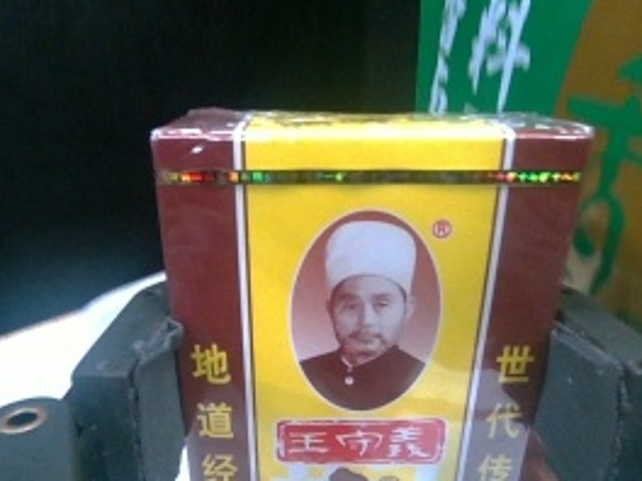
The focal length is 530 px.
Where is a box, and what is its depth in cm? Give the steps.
Location: (368, 229)
Endpoints: (186, 341), (545, 341)
Apparent size = 545 - 186 = 359 px
Physical size: about 5.7 cm
Depth = focal length * physical size / apparent size = 530 * 5.7 / 359 = 8.4 cm
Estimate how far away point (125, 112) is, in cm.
103.6
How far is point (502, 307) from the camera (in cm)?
8.2
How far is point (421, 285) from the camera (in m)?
0.08
